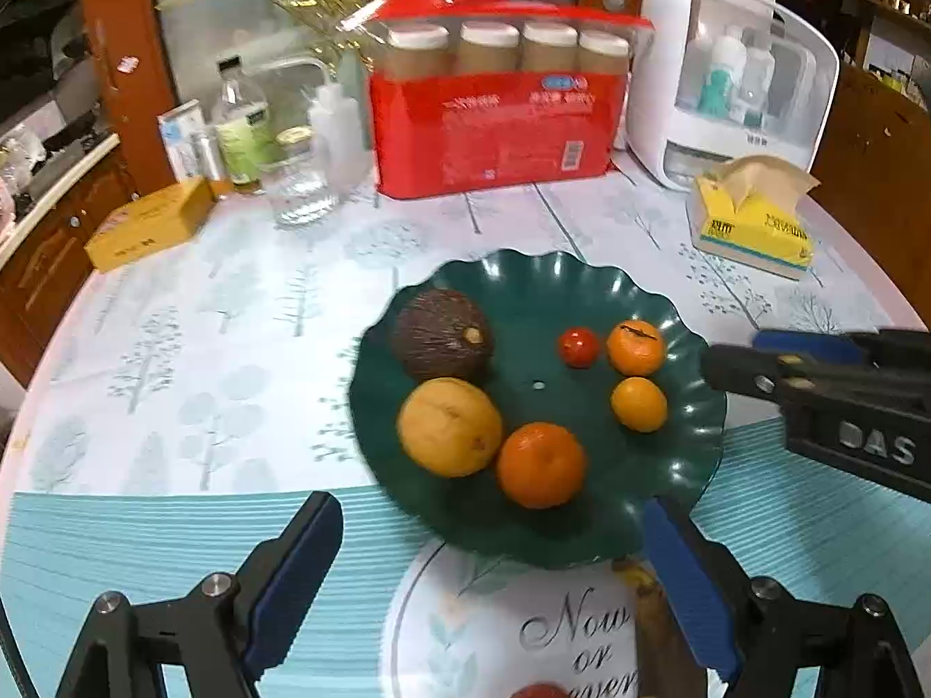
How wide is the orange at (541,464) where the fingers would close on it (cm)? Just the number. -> 4.6
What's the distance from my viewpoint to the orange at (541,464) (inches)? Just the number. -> 8.2
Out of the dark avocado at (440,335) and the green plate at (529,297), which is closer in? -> dark avocado
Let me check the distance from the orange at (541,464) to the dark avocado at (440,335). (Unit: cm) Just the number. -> 8.6
